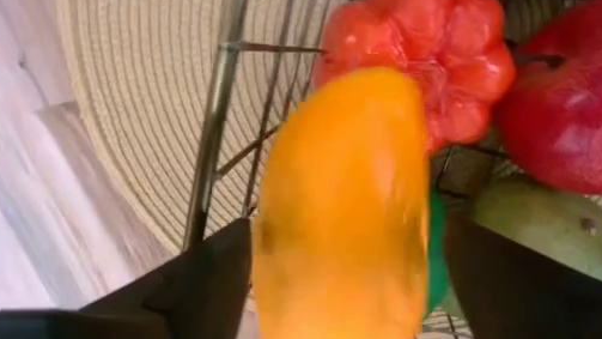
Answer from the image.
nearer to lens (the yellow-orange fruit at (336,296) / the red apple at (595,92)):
The yellow-orange fruit.
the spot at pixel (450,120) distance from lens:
15.0 cm.
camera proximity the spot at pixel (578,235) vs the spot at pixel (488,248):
The spot at pixel (488,248).
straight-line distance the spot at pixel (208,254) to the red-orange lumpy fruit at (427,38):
11.2 cm.
